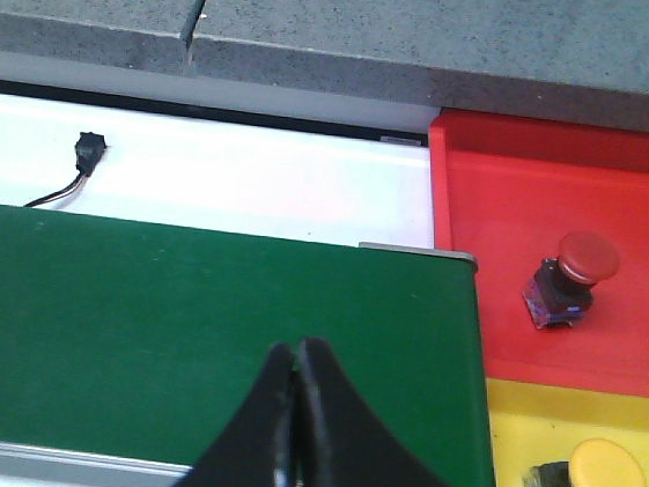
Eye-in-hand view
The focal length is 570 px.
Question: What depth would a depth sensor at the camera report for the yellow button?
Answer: 28.7 centimetres

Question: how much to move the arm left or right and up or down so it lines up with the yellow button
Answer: Right: 15.4 centimetres / down: 14.6 centimetres

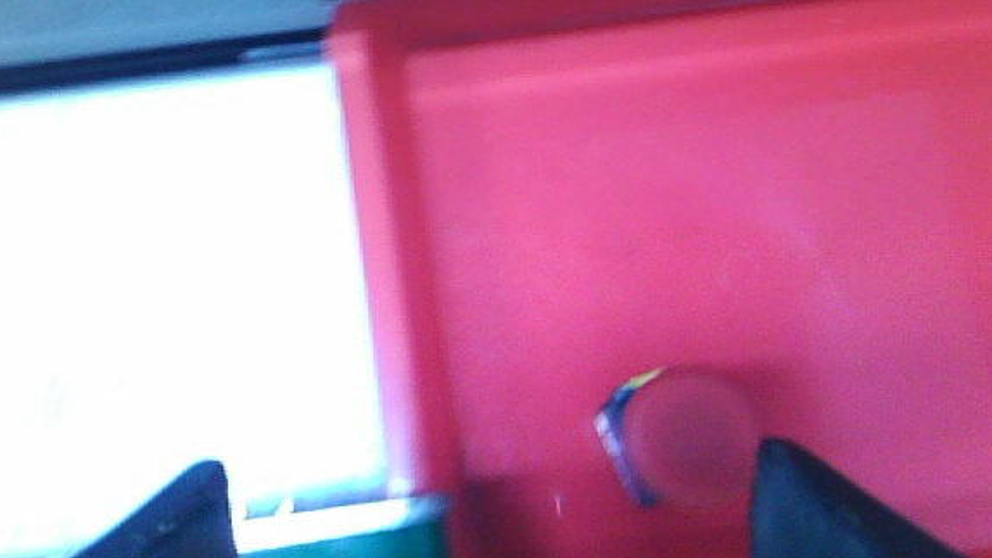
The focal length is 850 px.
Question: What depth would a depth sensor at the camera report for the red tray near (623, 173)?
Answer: 32.1 centimetres

